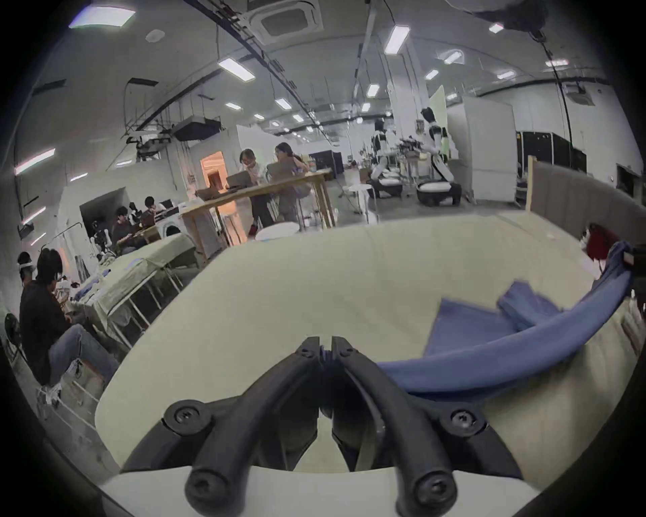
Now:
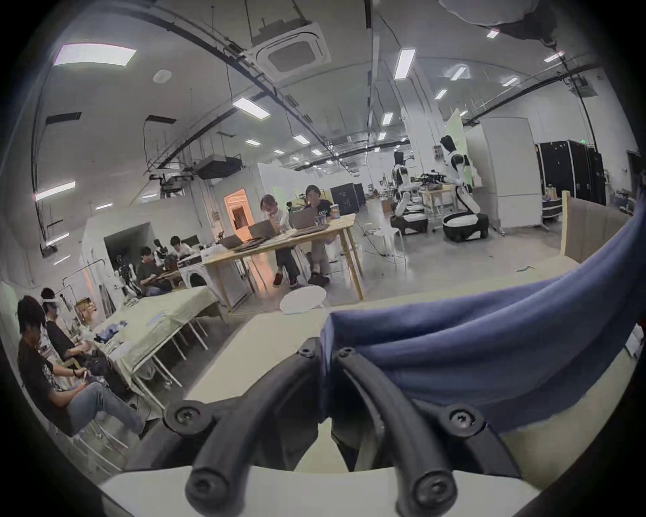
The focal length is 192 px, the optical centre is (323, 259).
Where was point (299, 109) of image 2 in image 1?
[285, 75]
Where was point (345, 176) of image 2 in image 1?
[324, 144]
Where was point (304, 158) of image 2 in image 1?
[285, 124]
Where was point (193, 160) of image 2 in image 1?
[171, 122]
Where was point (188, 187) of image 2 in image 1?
[164, 150]
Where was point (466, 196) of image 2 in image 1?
[441, 165]
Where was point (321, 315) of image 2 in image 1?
[295, 240]
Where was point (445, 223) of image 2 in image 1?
[419, 188]
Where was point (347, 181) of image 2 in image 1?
[326, 148]
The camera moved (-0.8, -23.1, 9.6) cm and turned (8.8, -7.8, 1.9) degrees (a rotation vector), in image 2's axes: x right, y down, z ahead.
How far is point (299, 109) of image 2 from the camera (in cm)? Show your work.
Same point in image 1: (285, 75)
Lens distortion: too large to triangulate
Depth by eye ≈ 604.6 cm
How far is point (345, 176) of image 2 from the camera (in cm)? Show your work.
Same point in image 1: (324, 144)
Lens distortion: too large to triangulate
Depth by eye ≈ 754.6 cm
